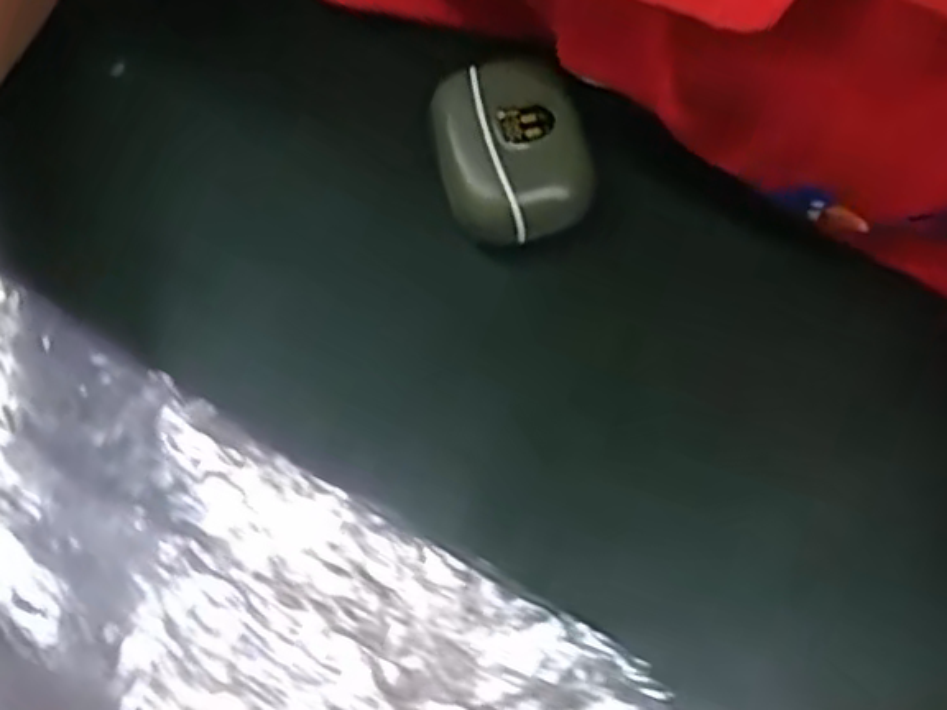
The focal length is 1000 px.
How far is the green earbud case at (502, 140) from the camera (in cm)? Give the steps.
Opposite edges: (483, 62), (539, 240)
Actual size ≈ 5.8 cm
Size in the image = sqrt((539 - 483)^2 + (240 - 62)^2) = 187 px
Distance = focal length * actual size / size in the image = 1000 * 5.8 / 187 = 31.0 cm
